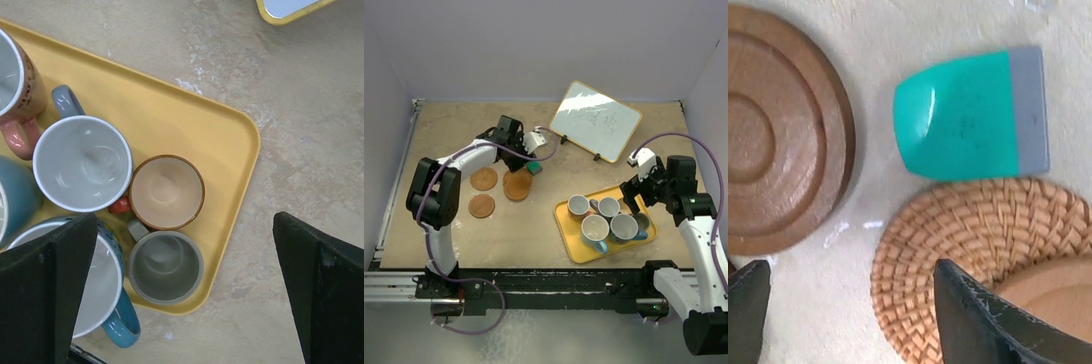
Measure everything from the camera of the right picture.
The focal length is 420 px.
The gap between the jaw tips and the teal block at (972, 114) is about 2.7 inches.
